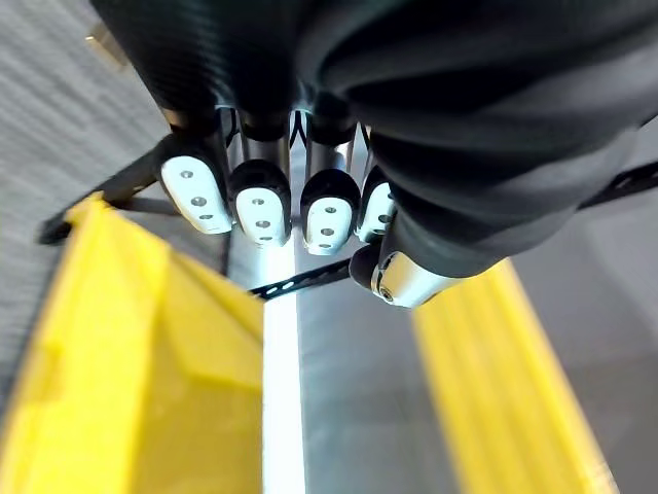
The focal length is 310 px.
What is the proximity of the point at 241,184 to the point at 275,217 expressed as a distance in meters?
0.017

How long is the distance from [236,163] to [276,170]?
2.5 cm

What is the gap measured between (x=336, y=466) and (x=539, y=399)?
0.553 m

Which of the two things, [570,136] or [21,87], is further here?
[21,87]

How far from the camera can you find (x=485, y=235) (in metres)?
0.062

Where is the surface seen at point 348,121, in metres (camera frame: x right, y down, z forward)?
(0.005, -0.050, 0.113)

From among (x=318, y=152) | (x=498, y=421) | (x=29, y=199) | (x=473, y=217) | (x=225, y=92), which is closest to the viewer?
(x=473, y=217)

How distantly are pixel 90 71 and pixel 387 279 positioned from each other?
92.4 centimetres

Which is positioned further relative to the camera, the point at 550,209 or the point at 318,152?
the point at 318,152

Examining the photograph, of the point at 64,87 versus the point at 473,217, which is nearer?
the point at 473,217

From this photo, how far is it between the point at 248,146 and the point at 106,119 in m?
0.790

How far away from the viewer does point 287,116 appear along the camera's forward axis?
0.111m

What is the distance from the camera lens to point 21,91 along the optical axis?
563mm

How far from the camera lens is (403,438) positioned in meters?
0.600

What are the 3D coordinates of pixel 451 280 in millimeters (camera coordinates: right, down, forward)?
(32, 6, 84)

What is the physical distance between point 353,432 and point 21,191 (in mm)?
745

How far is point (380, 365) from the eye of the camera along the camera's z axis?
0.684 m

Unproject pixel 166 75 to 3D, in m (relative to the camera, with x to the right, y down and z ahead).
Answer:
(-0.040, -0.044, 0.074)

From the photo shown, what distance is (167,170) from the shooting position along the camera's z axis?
95 millimetres

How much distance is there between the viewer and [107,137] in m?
0.677

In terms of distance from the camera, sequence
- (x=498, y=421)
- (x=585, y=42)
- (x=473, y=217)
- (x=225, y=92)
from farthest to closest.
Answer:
(x=498, y=421) → (x=225, y=92) → (x=473, y=217) → (x=585, y=42)

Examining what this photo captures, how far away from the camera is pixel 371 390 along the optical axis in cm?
66.4

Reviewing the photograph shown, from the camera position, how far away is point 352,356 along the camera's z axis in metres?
0.715
